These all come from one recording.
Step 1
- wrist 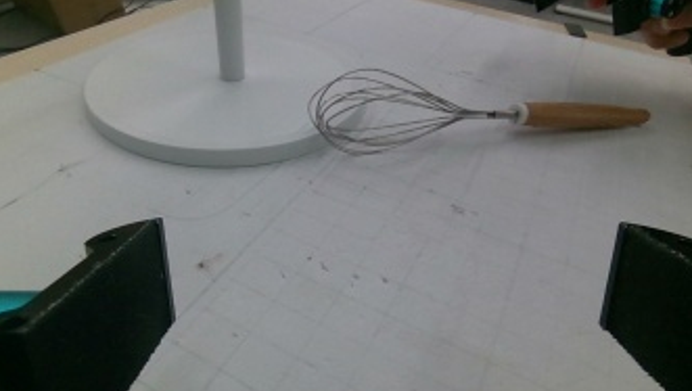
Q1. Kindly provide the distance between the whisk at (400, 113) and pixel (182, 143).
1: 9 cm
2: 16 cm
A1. 2

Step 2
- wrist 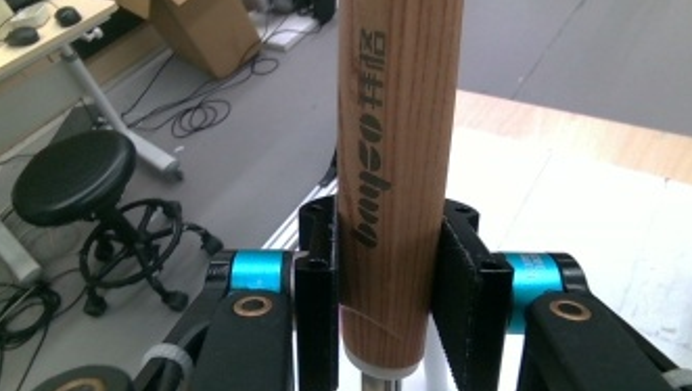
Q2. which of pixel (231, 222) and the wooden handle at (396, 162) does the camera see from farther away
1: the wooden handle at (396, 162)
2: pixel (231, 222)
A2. 2

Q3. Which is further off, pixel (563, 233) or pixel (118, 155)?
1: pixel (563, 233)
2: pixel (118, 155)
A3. 2

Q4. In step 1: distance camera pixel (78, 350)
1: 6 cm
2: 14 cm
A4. 1

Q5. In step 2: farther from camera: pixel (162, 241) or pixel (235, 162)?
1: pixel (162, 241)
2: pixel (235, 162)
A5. 2

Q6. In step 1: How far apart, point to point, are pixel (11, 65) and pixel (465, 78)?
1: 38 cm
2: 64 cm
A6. 1

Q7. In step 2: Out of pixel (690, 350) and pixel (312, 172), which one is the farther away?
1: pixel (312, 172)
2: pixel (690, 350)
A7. 1

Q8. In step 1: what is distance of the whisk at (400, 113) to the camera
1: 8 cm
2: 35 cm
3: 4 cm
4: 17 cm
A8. 2

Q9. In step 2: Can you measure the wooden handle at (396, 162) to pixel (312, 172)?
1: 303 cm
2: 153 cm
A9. 2

